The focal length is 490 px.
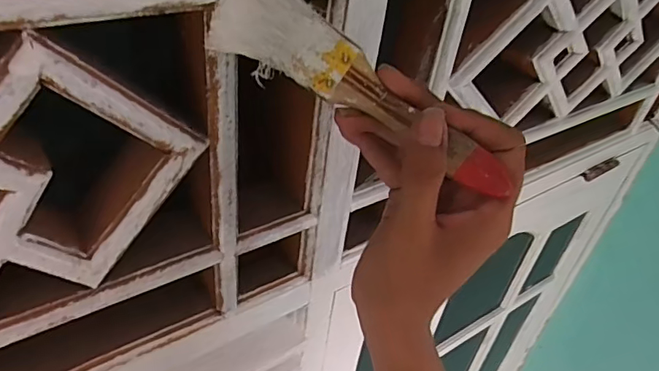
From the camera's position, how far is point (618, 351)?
3.551 feet

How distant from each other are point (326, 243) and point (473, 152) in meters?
0.195

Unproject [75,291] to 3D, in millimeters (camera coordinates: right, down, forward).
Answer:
(-158, 66, 295)

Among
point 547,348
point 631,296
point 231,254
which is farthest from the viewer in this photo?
point 547,348

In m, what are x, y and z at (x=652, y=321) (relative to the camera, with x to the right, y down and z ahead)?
(0.640, 0.271, 0.986)

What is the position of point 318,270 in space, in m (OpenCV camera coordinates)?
(-0.011, 0.075, 0.425)

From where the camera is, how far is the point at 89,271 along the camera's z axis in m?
0.282

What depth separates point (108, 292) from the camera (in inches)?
11.96

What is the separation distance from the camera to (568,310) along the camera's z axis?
3.818 ft

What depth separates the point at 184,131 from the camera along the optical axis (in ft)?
0.907

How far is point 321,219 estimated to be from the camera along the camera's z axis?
1.284ft

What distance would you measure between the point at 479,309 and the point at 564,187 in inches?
10.12

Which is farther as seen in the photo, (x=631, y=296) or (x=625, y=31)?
(x=631, y=296)

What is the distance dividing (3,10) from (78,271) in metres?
0.148

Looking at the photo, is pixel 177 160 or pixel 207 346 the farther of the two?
pixel 207 346

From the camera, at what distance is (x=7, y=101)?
0.210 meters

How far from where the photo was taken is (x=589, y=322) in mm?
1121

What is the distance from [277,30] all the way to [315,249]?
20.9cm

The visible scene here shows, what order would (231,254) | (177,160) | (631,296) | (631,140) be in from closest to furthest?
(177,160) < (231,254) < (631,140) < (631,296)

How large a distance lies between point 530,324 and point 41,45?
1068 millimetres

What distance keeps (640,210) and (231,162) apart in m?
0.866

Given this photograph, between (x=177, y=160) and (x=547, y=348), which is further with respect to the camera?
(x=547, y=348)

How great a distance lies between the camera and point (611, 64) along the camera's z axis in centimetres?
57.0
